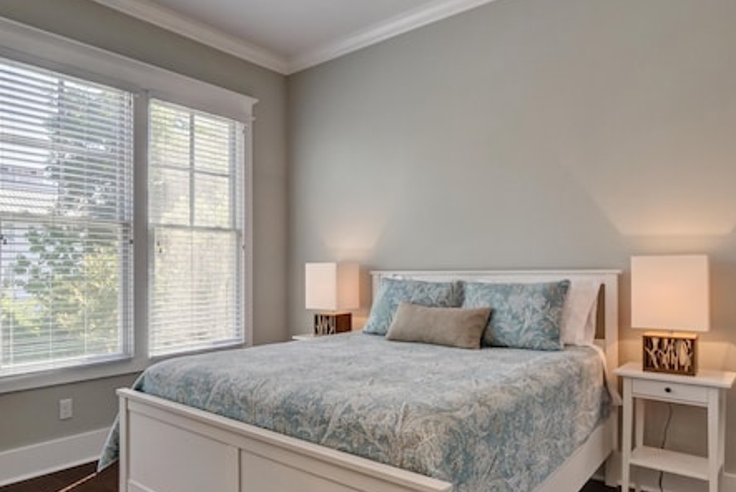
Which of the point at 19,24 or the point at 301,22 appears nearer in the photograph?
the point at 19,24

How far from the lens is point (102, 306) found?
10.4ft

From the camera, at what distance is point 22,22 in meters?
2.87

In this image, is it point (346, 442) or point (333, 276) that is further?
point (333, 276)

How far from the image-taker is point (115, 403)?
128 inches

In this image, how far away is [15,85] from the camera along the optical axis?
111 inches

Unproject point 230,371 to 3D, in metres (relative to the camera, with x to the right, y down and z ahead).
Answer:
(-0.55, 0.50, 2.00)

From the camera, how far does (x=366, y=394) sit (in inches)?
65.3

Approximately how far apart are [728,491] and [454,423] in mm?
2084

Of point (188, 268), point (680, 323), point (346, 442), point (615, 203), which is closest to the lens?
point (346, 442)

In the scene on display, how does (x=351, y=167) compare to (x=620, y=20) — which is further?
(x=351, y=167)

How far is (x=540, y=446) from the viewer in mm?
1964

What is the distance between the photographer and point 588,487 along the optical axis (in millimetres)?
2970

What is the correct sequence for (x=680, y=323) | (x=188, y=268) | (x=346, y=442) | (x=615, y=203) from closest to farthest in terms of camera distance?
(x=346, y=442)
(x=680, y=323)
(x=615, y=203)
(x=188, y=268)

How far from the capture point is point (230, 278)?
4.09 meters

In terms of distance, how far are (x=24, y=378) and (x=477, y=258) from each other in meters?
2.88

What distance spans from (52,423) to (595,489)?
314cm

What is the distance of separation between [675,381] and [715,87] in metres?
1.48

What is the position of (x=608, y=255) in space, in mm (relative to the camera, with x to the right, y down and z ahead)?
(1333, 62, 3128)

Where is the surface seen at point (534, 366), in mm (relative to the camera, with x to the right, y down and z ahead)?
(692, 515, 2285)

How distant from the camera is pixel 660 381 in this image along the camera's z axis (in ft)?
8.56

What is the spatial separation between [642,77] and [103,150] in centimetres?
316

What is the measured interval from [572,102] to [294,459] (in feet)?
8.76
